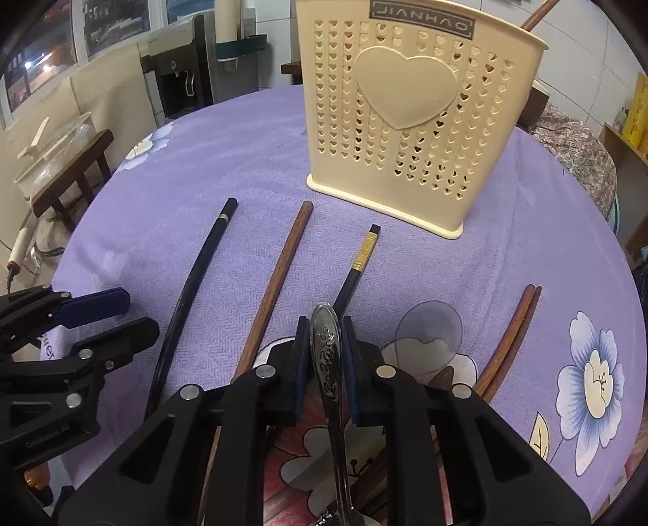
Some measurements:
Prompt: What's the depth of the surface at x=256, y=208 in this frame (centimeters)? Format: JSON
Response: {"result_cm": 18.4}

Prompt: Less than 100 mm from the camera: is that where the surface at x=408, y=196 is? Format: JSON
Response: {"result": false}

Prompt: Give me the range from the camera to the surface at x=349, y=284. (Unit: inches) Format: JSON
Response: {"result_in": 5.6}

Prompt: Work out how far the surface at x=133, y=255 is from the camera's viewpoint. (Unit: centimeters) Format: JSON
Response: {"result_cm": 15.6}

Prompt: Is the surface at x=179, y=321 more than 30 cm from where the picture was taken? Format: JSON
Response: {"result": false}

